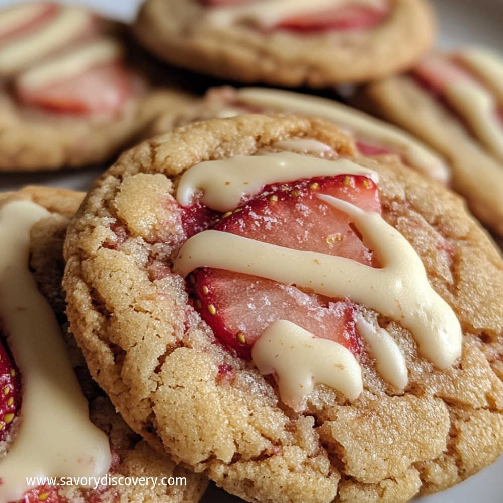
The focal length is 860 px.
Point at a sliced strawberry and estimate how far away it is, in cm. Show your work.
Location: (290, 231)
Edge pixels: (222, 341), (356, 176)
Apparent span = √((356 - 222)² + (341 - 176)²) = 213 px
Real span ≈ 3.3 cm
Distance = focal length · real span / apparent span = 860 · 3.3 / 213 = 13.3 cm
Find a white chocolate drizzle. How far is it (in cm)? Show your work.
Location: (330, 278)
Edge pixels: (177, 194), (459, 351)
Apparent span = √((459 - 177)² + (351 - 194)²) = 323 px
Real span ≈ 5.0 cm
Distance = focal length · real span / apparent span = 860 · 5.0 / 323 = 13.3 cm
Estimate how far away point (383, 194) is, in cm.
14.9
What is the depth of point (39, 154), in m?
0.198
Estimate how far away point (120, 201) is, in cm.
13.7
